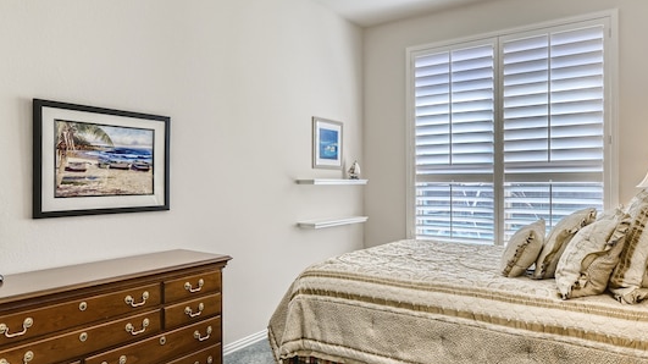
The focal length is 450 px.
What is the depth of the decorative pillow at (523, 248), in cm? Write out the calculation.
Edge pixels: (538, 219), (509, 278)
Real size ≈ 34.2 cm
Apparent size = √((538 − 509)² + (278 − 219)²) = 66 px
Distance = focal length × real size / apparent size = 450 × 34.2 / 66 = 233.2 cm
